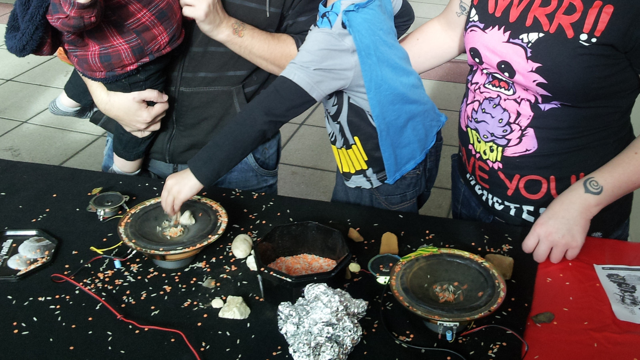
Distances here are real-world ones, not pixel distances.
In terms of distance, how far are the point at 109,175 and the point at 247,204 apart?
0.40m

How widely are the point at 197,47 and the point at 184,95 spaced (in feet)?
0.43

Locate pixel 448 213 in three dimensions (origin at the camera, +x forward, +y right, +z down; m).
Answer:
(2.25, 0.61, 0.16)

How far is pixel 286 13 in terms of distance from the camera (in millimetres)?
1281

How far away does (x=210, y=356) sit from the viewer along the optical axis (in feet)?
2.56

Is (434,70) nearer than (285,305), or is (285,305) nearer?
(285,305)

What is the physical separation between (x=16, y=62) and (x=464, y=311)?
393 centimetres

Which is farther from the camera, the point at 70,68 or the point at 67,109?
the point at 70,68

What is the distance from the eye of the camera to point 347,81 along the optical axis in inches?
42.7

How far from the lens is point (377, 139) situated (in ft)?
3.92

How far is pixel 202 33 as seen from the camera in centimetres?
123

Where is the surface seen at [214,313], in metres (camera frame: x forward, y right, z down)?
(0.86, -0.19, 0.24)

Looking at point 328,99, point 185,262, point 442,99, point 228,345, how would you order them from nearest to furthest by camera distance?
point 228,345, point 185,262, point 328,99, point 442,99

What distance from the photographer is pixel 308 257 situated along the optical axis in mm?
977

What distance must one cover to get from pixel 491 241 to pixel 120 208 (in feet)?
2.80

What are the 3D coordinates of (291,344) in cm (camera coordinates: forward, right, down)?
(76, -5, 26)

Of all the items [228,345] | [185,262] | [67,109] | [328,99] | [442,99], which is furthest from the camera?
[442,99]

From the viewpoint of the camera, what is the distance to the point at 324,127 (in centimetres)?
290

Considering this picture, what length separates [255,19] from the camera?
125 cm

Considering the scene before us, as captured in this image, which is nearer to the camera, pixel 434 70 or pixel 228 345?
pixel 228 345

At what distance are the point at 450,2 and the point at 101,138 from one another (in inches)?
89.8

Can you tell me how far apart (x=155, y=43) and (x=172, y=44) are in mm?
45

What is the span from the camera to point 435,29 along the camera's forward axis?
1241 mm
